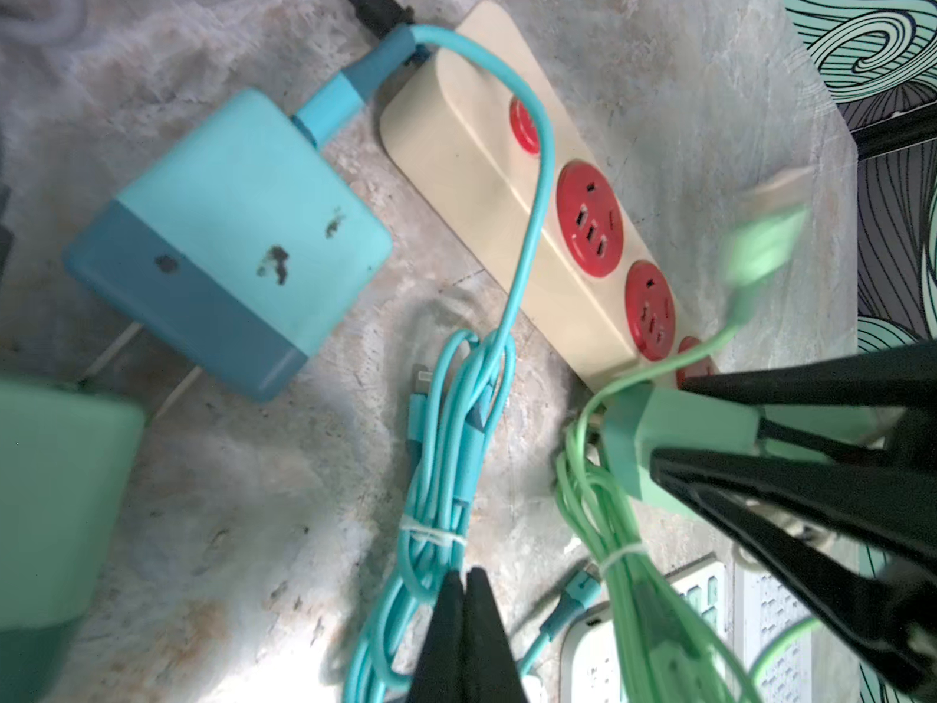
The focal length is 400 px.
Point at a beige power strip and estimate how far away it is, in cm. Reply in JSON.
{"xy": [458, 138], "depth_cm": 11.1}
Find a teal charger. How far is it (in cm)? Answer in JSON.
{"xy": [234, 251], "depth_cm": 7.7}
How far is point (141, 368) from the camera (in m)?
0.088
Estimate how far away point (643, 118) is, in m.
0.221
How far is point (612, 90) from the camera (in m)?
0.205
